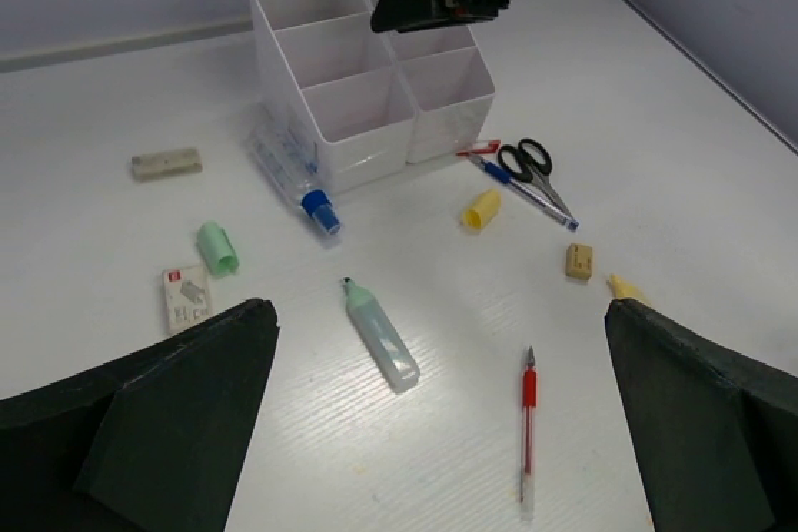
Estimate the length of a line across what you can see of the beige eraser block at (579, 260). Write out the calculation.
True size ≈ 3.6 cm
Edges: (579, 243), (579, 279)
Size in the image = 279 − 243 = 36 px
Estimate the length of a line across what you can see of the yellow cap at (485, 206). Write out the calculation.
True size ≈ 4.8 cm
Edges: (465, 227), (499, 193)
Size in the image = √((499 − 465)² + (227 − 193)²) = 48 px
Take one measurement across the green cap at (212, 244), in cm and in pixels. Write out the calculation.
True size ≈ 4.6 cm
Edges: (202, 225), (229, 275)
Size in the image = √((229 − 202)² + (275 − 225)²) = 57 px
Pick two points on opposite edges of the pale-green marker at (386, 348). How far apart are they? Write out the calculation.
True size ≈ 10.6 cm
Edges: (344, 280), (411, 388)
Size in the image = √((411 − 344)² + (388 − 280)²) = 127 px
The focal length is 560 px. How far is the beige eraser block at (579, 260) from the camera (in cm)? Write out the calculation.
Distance from the camera = focal length × true size ÷ size in the image = 560 × 3.6 ÷ 36 = 56.0 cm
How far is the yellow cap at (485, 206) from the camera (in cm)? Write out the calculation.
Distance from the camera = focal length × true size ÷ size in the image = 560 × 4.8 ÷ 48 = 56.0 cm
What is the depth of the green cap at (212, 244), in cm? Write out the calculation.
Distance from the camera = focal length × true size ÷ size in the image = 560 × 4.6 ÷ 57 = 45.2 cm
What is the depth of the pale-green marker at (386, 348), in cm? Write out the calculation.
Distance from the camera = focal length × true size ÷ size in the image = 560 × 10.6 ÷ 127 = 46.7 cm
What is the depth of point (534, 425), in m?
0.437
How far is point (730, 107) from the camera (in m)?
0.754
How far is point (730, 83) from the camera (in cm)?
82.8
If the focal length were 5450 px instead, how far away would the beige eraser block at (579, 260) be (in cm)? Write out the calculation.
Distance from the camera = focal length × true size ÷ size in the image = 5450 × 3.6 ÷ 36 = 545.0 cm
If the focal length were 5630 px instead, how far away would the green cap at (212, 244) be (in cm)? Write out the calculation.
Distance from the camera = focal length × true size ÷ size in the image = 5630 × 4.6 ÷ 57 = 454.4 cm
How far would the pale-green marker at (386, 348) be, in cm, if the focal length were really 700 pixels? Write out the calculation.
Distance from the camera = focal length × true size ÷ size in the image = 700 × 10.6 ÷ 127 = 58.4 cm
